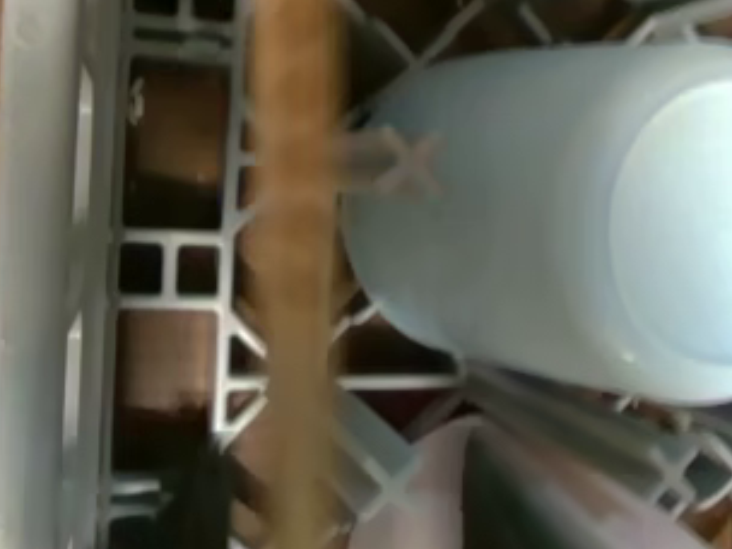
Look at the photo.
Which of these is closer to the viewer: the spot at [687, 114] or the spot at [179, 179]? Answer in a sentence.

The spot at [687, 114] is closest.

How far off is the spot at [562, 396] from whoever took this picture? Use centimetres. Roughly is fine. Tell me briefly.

About 17 cm.

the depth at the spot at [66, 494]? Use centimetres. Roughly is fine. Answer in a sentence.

The spot at [66, 494] sits about 11 cm away.

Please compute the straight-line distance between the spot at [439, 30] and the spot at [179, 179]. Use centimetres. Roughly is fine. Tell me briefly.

8 cm

